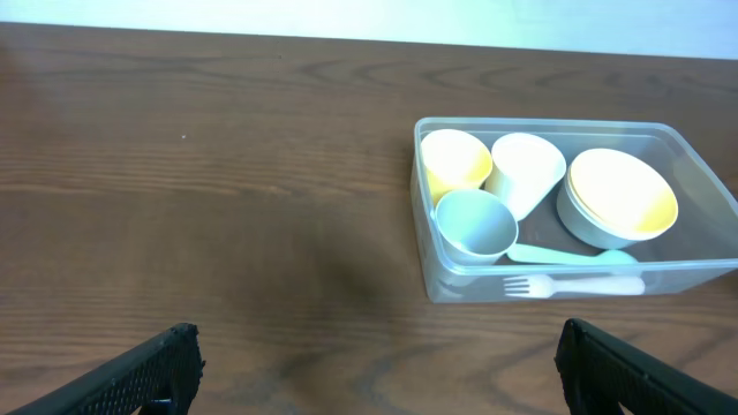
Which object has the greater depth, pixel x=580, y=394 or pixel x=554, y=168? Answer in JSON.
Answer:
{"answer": "pixel x=554, y=168"}
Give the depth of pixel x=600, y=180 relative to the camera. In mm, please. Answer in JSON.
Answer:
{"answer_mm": 433}
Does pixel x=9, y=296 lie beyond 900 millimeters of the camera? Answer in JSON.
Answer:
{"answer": false}
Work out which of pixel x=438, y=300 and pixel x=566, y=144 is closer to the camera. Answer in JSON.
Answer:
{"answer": "pixel x=438, y=300"}
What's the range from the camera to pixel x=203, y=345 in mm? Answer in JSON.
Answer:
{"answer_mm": 343}
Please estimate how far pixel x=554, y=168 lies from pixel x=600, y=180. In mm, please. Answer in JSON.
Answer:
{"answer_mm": 83}
